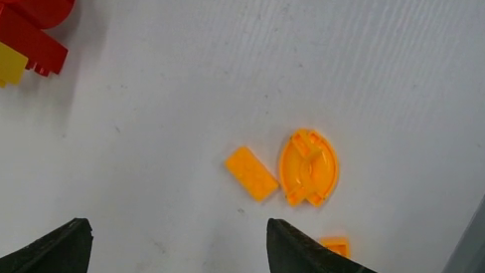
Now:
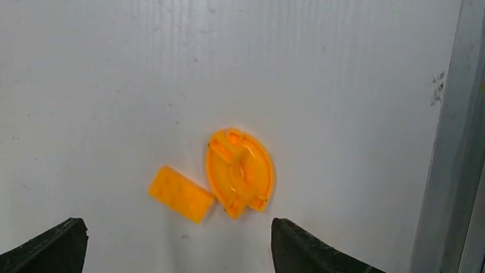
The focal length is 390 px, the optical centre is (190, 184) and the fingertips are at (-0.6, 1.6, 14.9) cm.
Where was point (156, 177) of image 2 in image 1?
[233, 154]
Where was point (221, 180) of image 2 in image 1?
[290, 171]
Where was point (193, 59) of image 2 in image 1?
[298, 63]
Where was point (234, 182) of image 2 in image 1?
[301, 175]
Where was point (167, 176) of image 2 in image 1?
[243, 155]
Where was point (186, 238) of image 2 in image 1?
[241, 212]
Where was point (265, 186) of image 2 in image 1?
[327, 187]
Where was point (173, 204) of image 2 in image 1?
[241, 180]
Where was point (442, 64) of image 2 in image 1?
out of view
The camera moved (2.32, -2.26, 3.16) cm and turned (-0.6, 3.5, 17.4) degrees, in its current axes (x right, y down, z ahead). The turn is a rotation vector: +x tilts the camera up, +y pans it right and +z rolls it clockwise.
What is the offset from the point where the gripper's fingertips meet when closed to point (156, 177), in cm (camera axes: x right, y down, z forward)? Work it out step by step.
Same point in image 1: (233, 154)
Lens distortion: small
Corrected for the turn = (233, 154) rotated by (0.6, -3.5, -17.4) degrees = (198, 142)
Shift in x = 198 - 156 = 42 px
Pixels from centre = 198 - 190 = 8 px
Depth = (focal length * move right - pixels from centre * move ahead) / shift = (390 * 2.32 - 8 * 3.16) / 42 = (904.8 - 25.28) / 42 = 879.52 / 42 = 20.9 cm
Right of the camera = (x - centre x) * depth / focal length = (156 - 190) * 20.9 / 390 = -1.8 cm
Down from the camera = (y - centre y) * depth / focal length = (177 - 184) * 20.9 / 390 = -0.4 cm
From the fingertips = (right, down, depth) - fingertips = (-1.8, -0.4, 20.9) - (-0.6, 1.6, 14.9) = (-1.2, -2.0, 6.0) cm
Between the fingers? no
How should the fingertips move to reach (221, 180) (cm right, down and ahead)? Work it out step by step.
Same point in image 1: (290, 171)
Lens distortion: small
Corrected for the turn = (290, 171) rotated by (0.6, -3.5, -17.4) degrees = (256, 142)
Shift in y = 142 - 180 = -38 px
Pixels from centre = 142 - 184 = -42 px
Depth = (focal length * move down - pixels from centre * move ahead) / shift = (390 * (-2.26) - (-42) * 3.16) / (-38) = (-881.4 - (-132.72)) / (-38) = -748.68 / (-38) = 19.7 cm
Right of the camera = (x - centre x) * depth / focal length = (221 - 190) * 19.7 / 390 = 1.6 cm
Down from the camera = (y - centre y) * depth / focal length = (180 - 184) * 19.7 / 390 = -0.2 cm
From the fingertips = (right, down, depth) - fingertips = (1.6, -0.2, 19.7) - (-0.6, 1.6, 14.9) = (2.2, -1.8, 4.8) cm
Between the fingers? no
